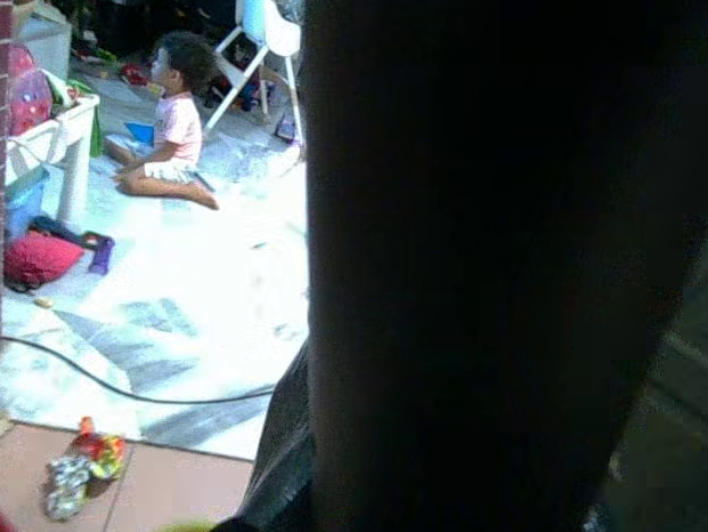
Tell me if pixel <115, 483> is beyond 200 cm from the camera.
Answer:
no
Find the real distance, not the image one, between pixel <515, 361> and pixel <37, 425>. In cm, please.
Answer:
The vector from pixel <515, 361> to pixel <37, 425> has a length of 106.0 cm.
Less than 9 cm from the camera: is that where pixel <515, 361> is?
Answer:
yes
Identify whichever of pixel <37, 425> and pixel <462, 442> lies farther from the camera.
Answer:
Comparing pixel <37, 425> with pixel <462, 442>, the object at greater depth is pixel <37, 425>.
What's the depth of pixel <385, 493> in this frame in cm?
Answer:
The estimated depth of pixel <385, 493> from the camera is 7.2 cm.
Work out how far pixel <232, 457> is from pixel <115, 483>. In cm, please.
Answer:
The actual distance between pixel <232, 457> and pixel <115, 483> is close to 21.6 cm.
